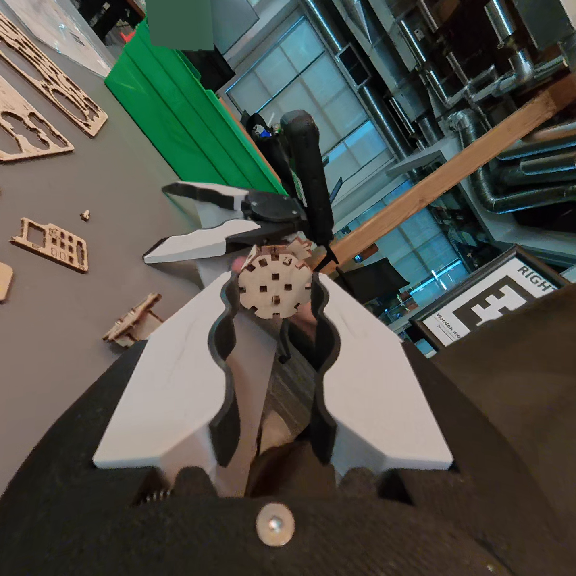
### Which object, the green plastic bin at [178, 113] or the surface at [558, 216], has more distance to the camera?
surface at [558, 216]

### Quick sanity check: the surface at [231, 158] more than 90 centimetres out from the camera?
no

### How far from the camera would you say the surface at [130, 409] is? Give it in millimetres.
71

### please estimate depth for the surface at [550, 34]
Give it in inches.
83.2

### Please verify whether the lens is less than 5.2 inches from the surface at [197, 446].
yes

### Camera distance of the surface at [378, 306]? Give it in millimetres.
4885

